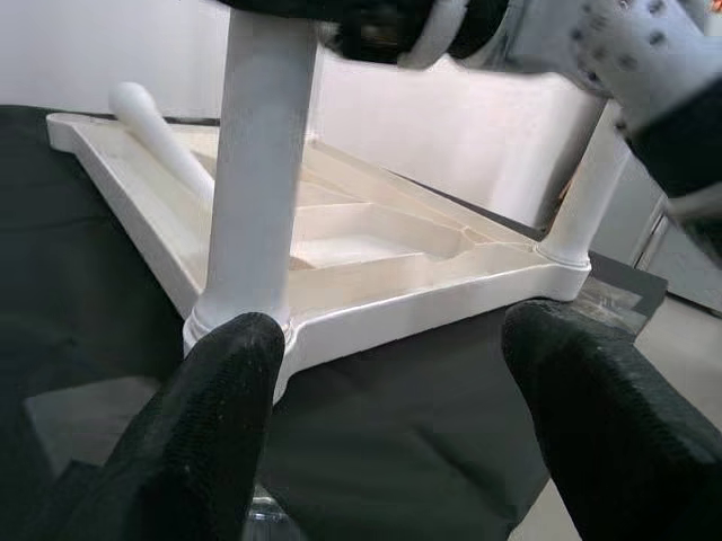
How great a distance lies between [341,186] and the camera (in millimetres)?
597

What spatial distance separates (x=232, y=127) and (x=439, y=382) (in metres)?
0.198

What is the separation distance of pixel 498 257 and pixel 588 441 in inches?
15.58

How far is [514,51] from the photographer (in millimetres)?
211

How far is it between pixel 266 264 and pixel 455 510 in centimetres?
14.9

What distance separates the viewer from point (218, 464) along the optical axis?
0.064 meters

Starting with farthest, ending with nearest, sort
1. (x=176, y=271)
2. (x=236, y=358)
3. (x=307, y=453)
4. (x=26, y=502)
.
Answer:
(x=176, y=271), (x=307, y=453), (x=26, y=502), (x=236, y=358)

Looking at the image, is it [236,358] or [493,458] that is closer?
[236,358]

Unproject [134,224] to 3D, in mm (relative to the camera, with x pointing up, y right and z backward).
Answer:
(36, -179, -358)

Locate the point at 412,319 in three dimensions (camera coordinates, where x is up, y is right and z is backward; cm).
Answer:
(-3.5, 3.4, -32.9)

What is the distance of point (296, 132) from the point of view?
0.705ft

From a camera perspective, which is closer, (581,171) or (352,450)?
(352,450)

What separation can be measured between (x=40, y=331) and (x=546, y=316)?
27.4 centimetres

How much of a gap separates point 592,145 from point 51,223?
0.481 m

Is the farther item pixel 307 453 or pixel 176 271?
pixel 176 271

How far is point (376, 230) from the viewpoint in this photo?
48.7 cm

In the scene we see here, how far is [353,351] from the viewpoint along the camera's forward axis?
0.300m

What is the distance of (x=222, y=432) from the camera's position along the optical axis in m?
0.066

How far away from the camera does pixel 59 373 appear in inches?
9.15

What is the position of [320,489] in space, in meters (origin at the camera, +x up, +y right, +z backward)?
(-0.100, -0.020, -0.209)

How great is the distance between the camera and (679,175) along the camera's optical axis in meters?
0.216

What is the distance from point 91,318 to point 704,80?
13.28 inches

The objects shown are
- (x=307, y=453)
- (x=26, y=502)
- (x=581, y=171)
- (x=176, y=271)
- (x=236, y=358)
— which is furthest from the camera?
(x=581, y=171)
